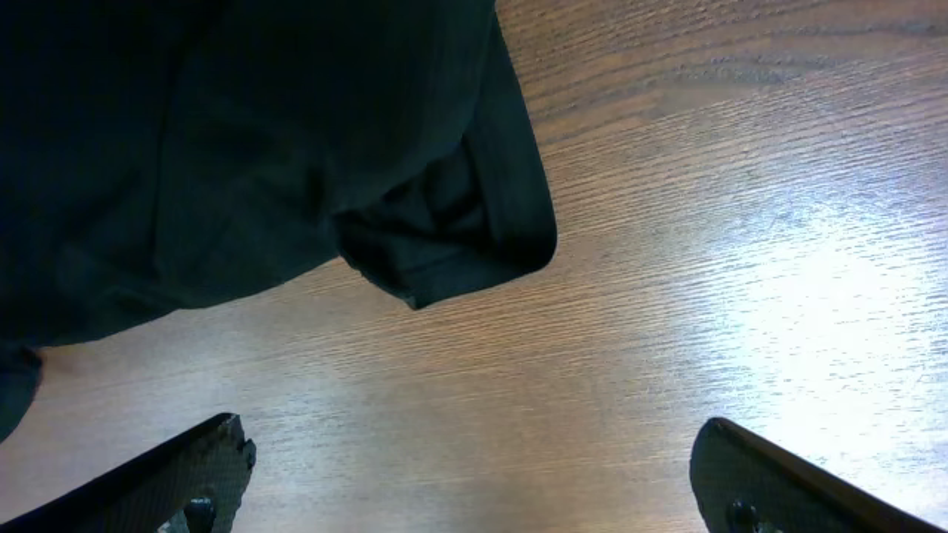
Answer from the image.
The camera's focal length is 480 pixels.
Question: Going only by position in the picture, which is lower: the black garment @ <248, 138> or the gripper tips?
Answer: The gripper tips.

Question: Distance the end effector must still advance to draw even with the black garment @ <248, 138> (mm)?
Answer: 139 millimetres.

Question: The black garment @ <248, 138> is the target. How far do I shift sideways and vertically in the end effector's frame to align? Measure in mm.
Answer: Left by 97 millimetres, up by 35 millimetres.

